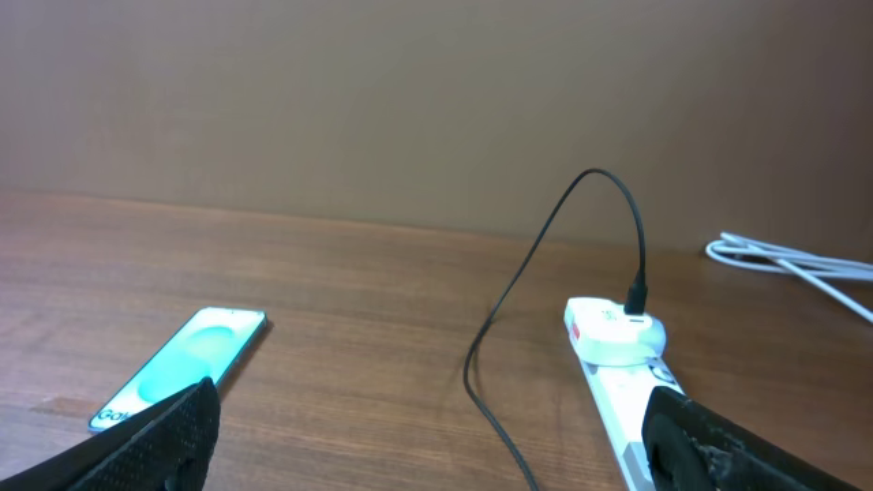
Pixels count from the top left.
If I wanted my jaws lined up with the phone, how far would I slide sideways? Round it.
Roughly 19 cm to the left.
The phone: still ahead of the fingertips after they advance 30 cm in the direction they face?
No.
